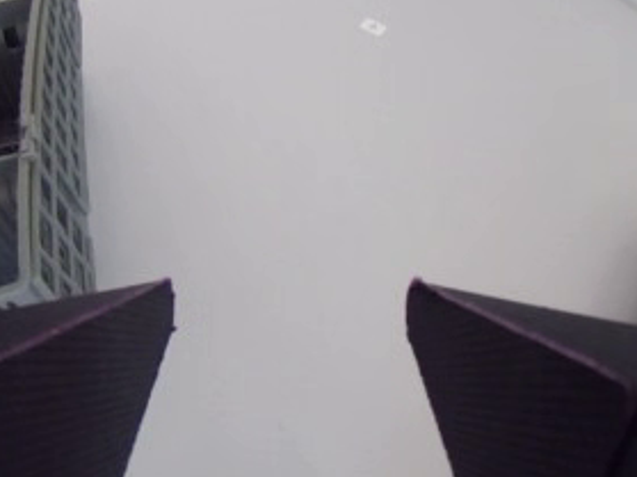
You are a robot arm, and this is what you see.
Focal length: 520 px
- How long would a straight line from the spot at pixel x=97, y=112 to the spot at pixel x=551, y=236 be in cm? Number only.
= 30.7
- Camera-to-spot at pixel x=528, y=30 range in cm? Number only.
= 40.5
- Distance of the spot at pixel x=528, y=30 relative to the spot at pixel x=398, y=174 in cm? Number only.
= 21.3
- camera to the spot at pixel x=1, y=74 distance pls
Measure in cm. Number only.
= 23.3
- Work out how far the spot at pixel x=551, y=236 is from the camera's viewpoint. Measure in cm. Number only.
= 31.5
